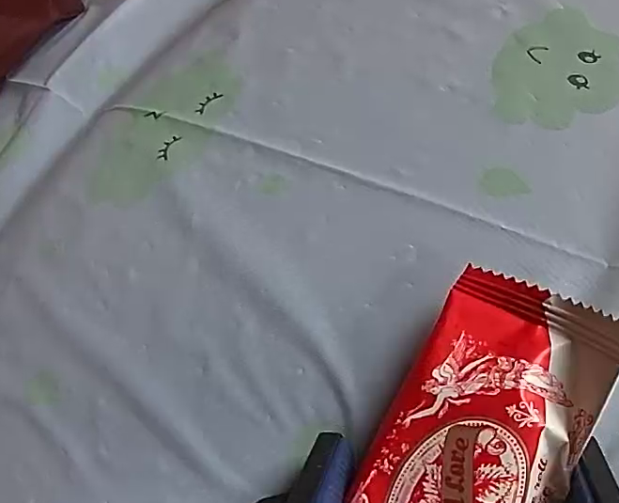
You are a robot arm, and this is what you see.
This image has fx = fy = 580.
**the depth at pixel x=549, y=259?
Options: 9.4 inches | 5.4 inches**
5.4 inches

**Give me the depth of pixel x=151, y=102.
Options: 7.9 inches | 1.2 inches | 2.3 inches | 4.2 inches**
7.9 inches

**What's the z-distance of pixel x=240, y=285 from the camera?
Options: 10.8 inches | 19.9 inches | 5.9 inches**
5.9 inches

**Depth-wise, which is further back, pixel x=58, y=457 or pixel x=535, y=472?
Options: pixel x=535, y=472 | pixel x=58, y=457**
pixel x=58, y=457

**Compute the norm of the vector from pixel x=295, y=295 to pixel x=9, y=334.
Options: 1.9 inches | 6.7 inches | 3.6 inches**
3.6 inches

